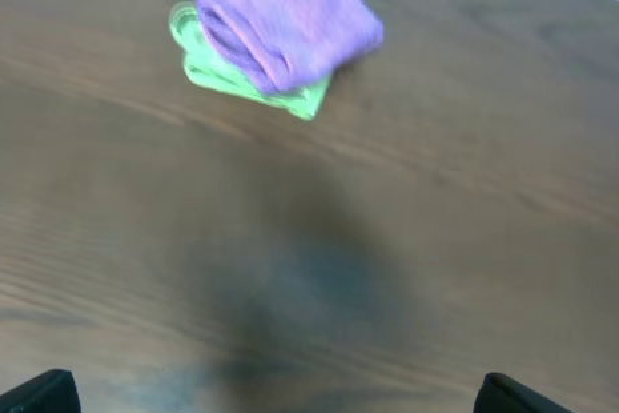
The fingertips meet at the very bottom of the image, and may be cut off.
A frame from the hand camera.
tell me up or down in the wrist image to point at the cloth at (288, 39)
Answer:
Up
Say whether the cloth at (288, 39) is left of the gripper.
Answer:
No
Report the distance the cloth at (288, 39) lies ahead of the fingertips along the gripper's heading.
Answer:
319mm
